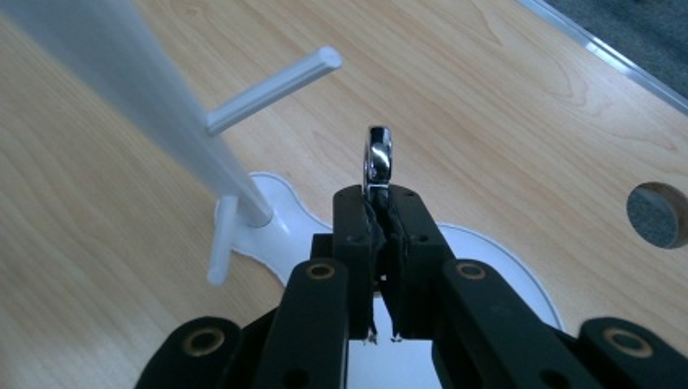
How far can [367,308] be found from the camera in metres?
0.079

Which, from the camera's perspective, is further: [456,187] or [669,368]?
[456,187]

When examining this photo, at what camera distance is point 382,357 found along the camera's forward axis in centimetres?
21.4

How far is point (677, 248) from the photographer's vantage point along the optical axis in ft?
0.808

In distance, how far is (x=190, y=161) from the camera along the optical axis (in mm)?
130

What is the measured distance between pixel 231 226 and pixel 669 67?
53.96 inches

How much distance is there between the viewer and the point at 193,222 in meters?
0.249

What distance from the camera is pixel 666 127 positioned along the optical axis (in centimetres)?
27.3

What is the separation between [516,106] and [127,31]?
275mm

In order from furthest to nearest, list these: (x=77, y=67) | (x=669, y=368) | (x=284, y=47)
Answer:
1. (x=284, y=47)
2. (x=77, y=67)
3. (x=669, y=368)

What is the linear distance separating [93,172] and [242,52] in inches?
5.80

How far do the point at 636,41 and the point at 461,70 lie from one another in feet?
3.734

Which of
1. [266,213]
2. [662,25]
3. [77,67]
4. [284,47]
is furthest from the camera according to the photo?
[662,25]

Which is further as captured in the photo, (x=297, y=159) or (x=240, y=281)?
(x=297, y=159)

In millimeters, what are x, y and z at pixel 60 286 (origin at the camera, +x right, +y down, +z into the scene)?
(-192, 62, 238)

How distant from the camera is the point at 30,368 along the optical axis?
22.4 cm

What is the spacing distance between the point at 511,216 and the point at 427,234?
19.8cm

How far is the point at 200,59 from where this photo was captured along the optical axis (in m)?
0.288

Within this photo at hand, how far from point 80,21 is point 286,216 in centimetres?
17.8

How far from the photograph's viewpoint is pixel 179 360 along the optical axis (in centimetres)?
5.3

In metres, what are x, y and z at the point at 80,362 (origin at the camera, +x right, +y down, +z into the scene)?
(-0.168, 0.107, 0.224)

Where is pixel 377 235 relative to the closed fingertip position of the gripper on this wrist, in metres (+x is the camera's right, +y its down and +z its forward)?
(0.000, 0.002, -0.019)

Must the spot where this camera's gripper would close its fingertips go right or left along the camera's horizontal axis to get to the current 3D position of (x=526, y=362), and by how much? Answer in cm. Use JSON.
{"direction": "right", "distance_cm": 1.7}

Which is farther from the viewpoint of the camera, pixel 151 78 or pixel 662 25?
pixel 662 25

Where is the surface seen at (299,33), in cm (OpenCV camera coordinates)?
(-3.6, -13.7, 29.6)

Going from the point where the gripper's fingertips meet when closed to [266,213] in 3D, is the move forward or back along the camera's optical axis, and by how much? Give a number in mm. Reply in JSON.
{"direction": "forward", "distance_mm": 115}

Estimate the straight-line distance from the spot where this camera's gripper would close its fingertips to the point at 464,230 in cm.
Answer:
14.4
